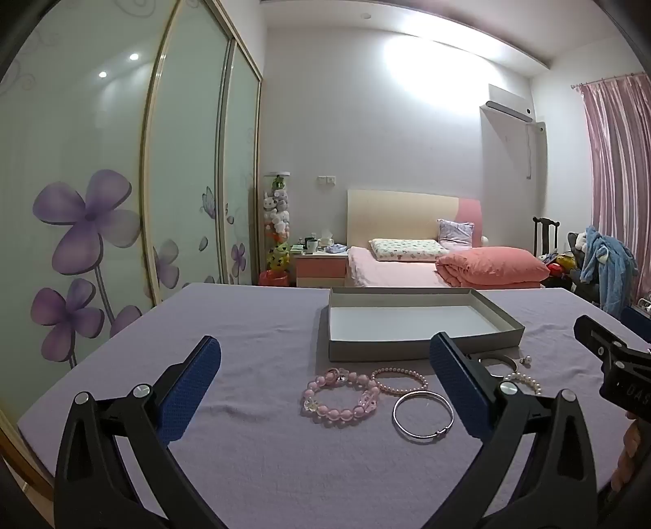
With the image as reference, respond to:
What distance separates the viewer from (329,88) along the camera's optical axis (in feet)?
6.84

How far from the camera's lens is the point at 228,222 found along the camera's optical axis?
5.531ft

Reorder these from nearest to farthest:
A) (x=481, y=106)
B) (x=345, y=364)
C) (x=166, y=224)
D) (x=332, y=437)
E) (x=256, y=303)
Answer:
(x=332, y=437) < (x=345, y=364) < (x=256, y=303) < (x=166, y=224) < (x=481, y=106)

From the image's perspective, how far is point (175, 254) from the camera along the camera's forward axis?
1067 millimetres

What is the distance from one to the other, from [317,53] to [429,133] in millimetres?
1481

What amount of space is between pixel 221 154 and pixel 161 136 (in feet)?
2.15

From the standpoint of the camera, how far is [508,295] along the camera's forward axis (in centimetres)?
53.8

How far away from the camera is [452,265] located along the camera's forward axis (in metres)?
1.50

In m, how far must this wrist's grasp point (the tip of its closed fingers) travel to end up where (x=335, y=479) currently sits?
0.14

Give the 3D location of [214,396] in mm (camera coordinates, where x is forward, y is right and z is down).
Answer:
(239, -125, 150)

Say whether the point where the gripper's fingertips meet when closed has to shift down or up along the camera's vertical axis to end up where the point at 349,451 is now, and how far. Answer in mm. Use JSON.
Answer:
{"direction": "down", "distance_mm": 134}

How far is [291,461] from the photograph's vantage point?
0.551ft

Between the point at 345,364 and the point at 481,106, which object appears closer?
the point at 345,364

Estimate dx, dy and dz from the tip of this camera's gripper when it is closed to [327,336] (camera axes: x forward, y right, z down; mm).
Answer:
(259, 5, 79)

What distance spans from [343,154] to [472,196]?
4.780 ft

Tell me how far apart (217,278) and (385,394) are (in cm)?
154.6

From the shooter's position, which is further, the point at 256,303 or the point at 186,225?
the point at 186,225

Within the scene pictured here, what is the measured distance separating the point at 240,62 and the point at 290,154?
1.04 m

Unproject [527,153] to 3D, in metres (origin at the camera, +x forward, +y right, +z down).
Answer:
(2.147, 2.550, -1.397)

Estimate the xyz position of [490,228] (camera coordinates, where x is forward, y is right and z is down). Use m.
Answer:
(2.381, 1.884, -0.416)

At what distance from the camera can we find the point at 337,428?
0.21 m

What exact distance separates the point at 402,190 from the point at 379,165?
0.34 meters

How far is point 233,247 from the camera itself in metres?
1.82

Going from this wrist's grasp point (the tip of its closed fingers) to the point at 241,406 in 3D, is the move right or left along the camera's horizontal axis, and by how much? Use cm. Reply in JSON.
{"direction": "left", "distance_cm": 8.9}

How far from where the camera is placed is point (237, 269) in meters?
1.91

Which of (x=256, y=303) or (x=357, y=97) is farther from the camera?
(x=357, y=97)

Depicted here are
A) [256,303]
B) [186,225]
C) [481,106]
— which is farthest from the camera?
[481,106]
